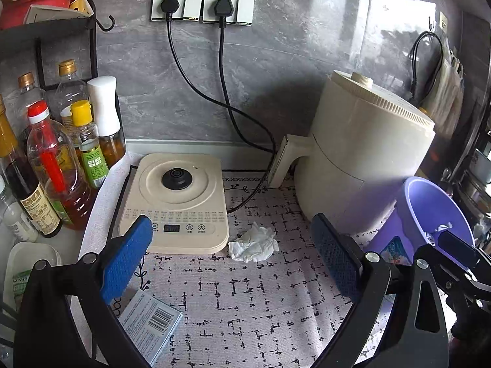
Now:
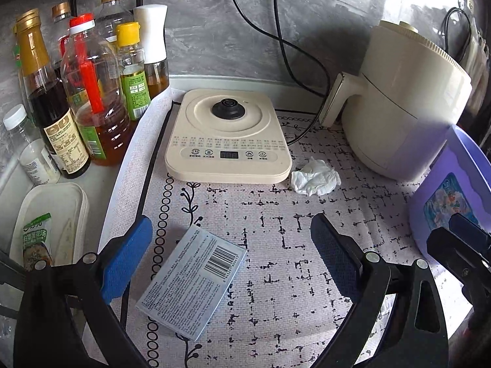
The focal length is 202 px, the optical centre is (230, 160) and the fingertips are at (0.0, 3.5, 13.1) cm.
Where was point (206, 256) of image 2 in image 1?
[149, 315]
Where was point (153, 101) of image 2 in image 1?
[111, 170]
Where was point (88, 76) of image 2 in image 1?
[48, 163]
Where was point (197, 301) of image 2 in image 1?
[143, 347]
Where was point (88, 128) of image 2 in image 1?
[55, 202]
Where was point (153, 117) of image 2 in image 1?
[111, 185]
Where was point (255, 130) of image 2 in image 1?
[199, 201]
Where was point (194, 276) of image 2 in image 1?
[141, 329]
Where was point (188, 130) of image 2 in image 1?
[139, 201]
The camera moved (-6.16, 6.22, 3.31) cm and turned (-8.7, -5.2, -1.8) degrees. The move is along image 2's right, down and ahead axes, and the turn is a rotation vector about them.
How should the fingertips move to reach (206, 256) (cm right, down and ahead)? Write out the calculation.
Same point in image 1: (149, 315)
Lens distortion: too large to triangulate
Estimated depth ≈ 17.5 cm
Right of the camera ≈ -2.2 cm
Down from the camera ≈ 9.1 cm
Offset = (right, down, depth) - fingertips = (-2.2, 9.1, 17.5) - (0.0, 3.5, 13.1) = (-2.2, 5.6, 4.4) cm
Between the fingers? no
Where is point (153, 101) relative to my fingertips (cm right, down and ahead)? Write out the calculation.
Same point in image 1: (111, 170)
Lens distortion: too large to triangulate
Estimated depth ≈ 32.1 cm
Right of the camera ≈ -13.2 cm
Down from the camera ≈ -10.1 cm
Offset = (right, down, depth) - fingertips = (-13.2, -10.1, 32.1) - (0.0, 3.5, 13.1) = (-13.2, -13.6, 19.0) cm
Between the fingers? no
